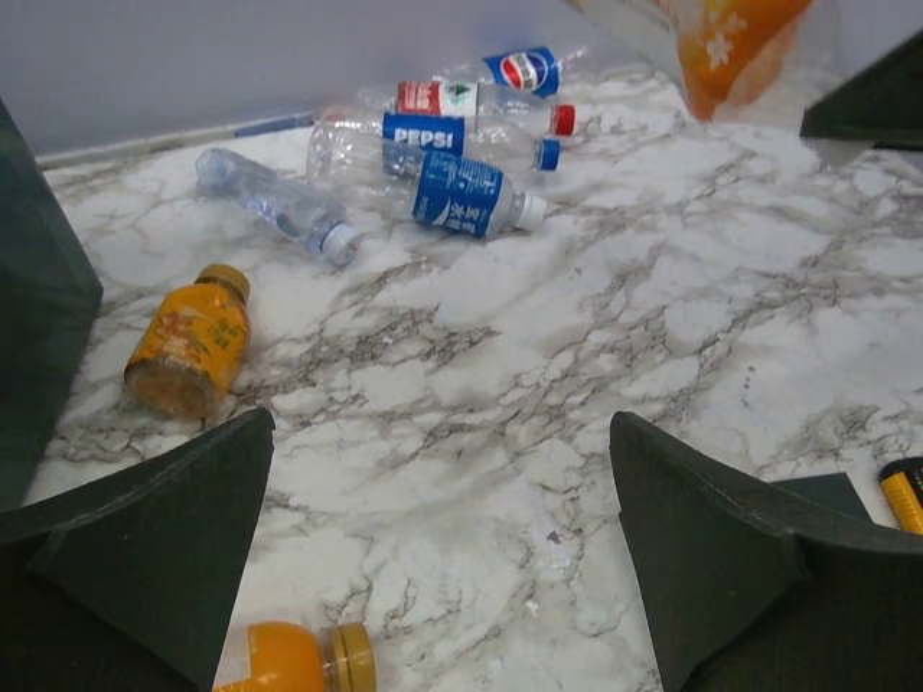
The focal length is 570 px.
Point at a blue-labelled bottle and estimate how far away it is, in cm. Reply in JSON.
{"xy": [447, 191], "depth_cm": 48.2}
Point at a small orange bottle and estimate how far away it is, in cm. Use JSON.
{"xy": [267, 656], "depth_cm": 27.0}
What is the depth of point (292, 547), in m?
0.355
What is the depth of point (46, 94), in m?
0.525
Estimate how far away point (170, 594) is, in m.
0.097
